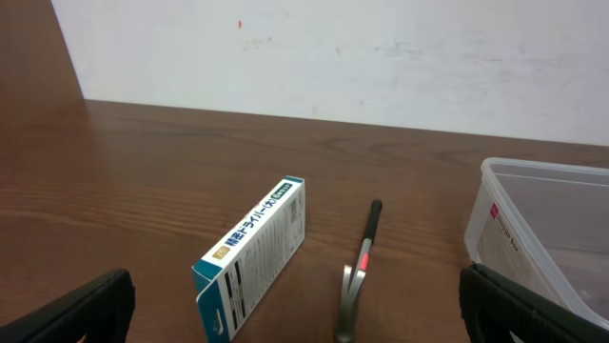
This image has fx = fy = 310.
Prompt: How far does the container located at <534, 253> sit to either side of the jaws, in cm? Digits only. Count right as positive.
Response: 15

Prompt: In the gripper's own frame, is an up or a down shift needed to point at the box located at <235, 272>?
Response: down

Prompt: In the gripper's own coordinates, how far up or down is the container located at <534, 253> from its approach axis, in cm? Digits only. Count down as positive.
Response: 7

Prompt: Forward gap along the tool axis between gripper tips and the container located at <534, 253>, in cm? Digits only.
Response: 9

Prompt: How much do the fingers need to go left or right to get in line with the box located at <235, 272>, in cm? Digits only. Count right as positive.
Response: -5

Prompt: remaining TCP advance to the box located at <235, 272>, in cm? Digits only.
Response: 10

